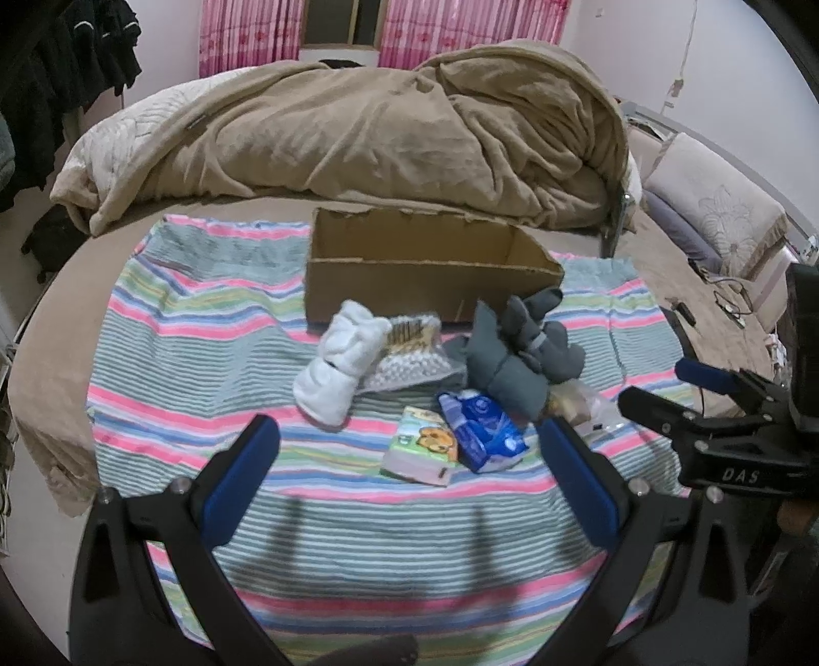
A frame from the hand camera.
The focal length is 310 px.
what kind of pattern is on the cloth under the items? multicoloured stripes
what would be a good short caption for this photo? grippers reaching toward a pile of small items on a bed.
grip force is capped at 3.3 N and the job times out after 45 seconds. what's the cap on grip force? 3.3 N
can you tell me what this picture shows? a bedroom with a striped cloth spread on a bed, holding an open cardboard box and a cluster of small packets and rolled fabric items, with black gripper jaws in the foreground.
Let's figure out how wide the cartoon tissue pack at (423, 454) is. About 44 mm.
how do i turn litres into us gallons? divide the litres by about 3.785 to get us gallons.
